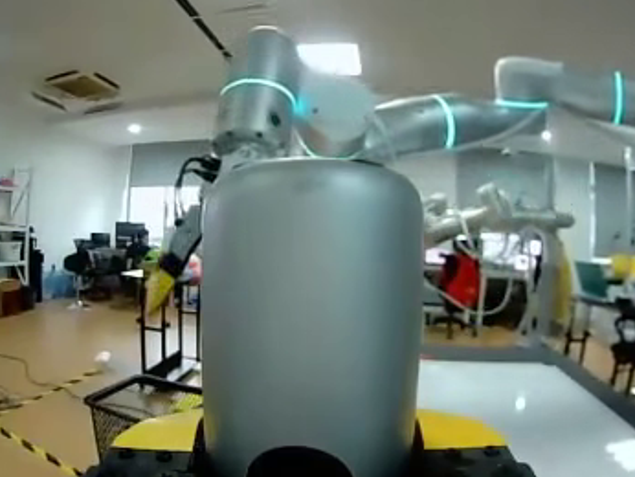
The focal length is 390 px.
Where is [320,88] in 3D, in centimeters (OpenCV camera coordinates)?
(0.4, -20.3, 50.0)

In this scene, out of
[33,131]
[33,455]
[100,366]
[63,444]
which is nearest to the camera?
[33,455]

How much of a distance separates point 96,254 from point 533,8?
5.249 meters

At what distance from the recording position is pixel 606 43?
2.147 meters

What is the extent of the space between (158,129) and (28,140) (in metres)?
1.871

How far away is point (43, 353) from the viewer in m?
2.424

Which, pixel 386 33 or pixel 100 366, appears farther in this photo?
pixel 386 33

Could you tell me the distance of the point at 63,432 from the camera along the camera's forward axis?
4.739ft

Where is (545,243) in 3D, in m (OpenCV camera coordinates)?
(1.316, 0.021, 1.967)

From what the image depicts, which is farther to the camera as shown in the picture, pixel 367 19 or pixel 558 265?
pixel 367 19

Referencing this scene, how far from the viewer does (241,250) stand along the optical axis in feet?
0.244

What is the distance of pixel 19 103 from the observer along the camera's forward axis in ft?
11.830

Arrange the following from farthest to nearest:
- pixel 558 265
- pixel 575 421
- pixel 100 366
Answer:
pixel 100 366, pixel 558 265, pixel 575 421

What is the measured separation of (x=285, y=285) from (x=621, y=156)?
19.162ft

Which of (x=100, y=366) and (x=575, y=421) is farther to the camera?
(x=100, y=366)

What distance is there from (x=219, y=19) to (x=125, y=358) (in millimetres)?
2746

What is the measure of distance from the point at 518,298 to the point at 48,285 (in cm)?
611.9

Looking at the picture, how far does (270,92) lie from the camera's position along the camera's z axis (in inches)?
17.57

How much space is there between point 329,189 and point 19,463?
186.9 centimetres

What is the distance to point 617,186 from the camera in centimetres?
428.7

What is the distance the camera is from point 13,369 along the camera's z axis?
1.983m

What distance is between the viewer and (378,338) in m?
0.073

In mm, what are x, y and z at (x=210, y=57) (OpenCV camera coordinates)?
(-982, -1667, 3206)
